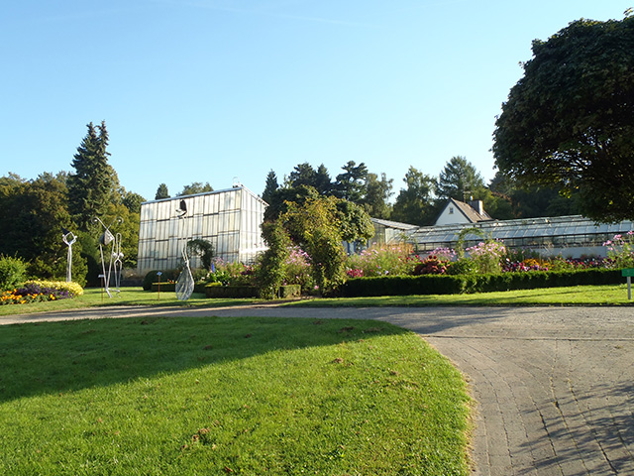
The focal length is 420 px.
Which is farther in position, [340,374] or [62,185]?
[62,185]

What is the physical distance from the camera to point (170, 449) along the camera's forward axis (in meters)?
2.93

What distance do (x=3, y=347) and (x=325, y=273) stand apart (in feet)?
31.3

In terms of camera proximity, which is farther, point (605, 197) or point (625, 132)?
point (605, 197)

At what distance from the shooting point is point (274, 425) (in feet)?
10.5

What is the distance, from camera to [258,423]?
10.7 feet

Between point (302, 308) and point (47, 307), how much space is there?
891 centimetres

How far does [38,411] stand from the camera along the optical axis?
3.85m

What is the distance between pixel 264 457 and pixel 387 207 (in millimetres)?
53706

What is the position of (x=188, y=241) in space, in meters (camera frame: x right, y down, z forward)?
(-9.28, 0.25, 30.12)

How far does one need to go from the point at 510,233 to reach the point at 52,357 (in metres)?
26.8

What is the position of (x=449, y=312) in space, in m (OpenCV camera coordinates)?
(2.87, 1.62, 9.03)

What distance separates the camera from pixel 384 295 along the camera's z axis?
14.4 meters

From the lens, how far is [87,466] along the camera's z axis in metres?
2.79

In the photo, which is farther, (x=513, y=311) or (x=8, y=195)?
(x=8, y=195)

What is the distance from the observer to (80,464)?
9.21 feet

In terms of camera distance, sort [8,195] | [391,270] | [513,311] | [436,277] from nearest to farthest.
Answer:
[513,311], [436,277], [391,270], [8,195]

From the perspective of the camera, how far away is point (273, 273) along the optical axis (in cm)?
1453

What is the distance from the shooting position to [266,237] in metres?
14.9

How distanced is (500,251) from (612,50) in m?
8.63

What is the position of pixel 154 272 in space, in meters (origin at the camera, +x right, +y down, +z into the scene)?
(-10.16, 2.13, 25.97)

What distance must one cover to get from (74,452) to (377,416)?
2.26 m

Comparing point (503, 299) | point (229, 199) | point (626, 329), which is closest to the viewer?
point (626, 329)
